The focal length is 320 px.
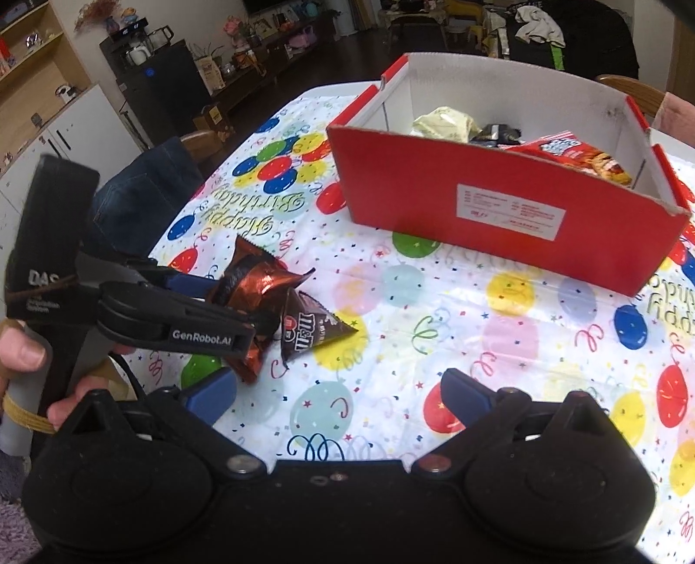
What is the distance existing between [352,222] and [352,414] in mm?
180

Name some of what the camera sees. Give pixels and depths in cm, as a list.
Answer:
- pale yellow packet (443, 124): 30.0 cm
- red cardboard box (500, 208): 20.6 cm
- red packet (574, 154): 21.4 cm

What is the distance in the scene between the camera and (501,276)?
240mm

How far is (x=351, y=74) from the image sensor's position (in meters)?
2.372

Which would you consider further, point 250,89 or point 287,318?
point 250,89

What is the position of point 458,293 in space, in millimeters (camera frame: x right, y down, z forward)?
(92, -1, 241)

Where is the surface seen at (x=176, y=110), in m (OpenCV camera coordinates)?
(-1.123, -1.268, 1.744)

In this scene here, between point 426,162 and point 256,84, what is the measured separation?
2904 mm

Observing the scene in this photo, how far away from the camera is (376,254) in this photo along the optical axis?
28.3 cm

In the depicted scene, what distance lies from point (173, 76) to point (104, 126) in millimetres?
629

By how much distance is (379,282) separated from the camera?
0.262 metres

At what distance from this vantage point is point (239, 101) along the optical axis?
222.8 cm

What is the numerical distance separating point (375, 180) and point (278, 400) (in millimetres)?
184

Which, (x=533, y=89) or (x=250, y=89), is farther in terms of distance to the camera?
(x=250, y=89)

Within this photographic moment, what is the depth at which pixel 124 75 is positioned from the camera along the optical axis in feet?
4.733

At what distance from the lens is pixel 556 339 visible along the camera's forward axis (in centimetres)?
20.0

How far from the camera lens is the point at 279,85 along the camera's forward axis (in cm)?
258.5

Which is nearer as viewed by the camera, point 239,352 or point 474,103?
point 239,352
